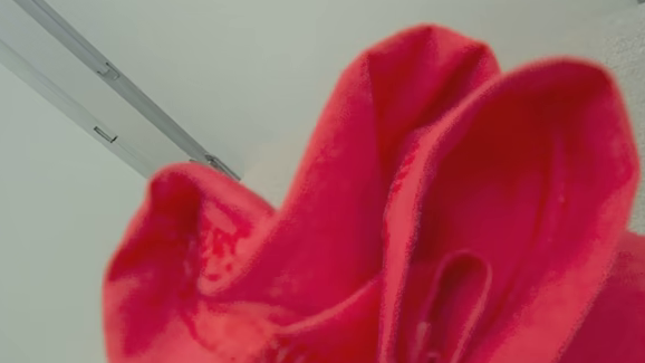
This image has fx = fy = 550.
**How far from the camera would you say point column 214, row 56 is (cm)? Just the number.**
111.0

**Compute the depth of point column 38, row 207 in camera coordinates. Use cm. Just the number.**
99.2

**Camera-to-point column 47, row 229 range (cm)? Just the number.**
96.5

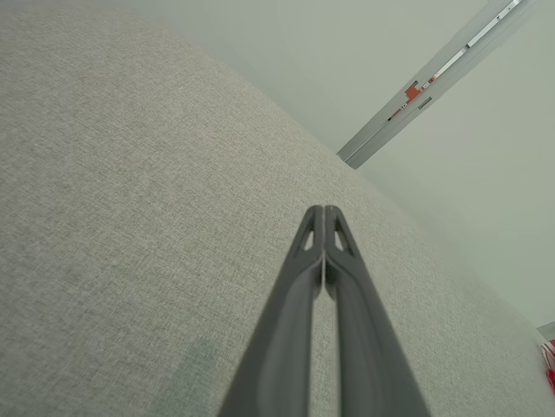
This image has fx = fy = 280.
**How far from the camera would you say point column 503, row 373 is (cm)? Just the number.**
32.4

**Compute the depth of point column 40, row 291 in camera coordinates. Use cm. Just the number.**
14.3

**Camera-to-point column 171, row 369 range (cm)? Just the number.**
15.3

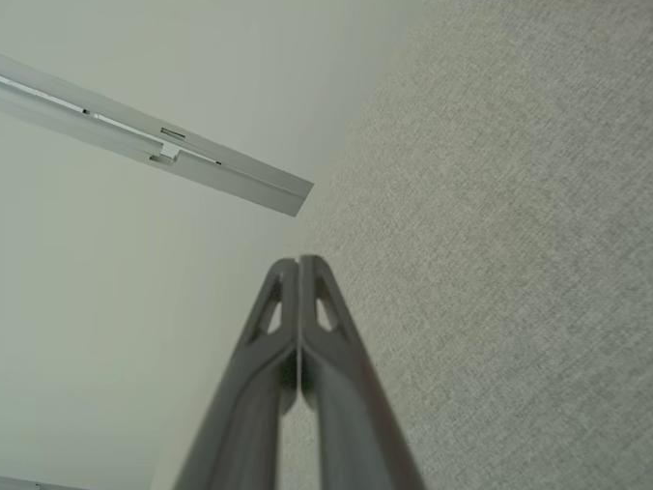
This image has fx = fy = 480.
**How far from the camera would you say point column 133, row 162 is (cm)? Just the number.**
72.7

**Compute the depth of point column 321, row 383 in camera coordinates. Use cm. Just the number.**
7.5

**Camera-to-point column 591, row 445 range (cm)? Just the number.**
15.5

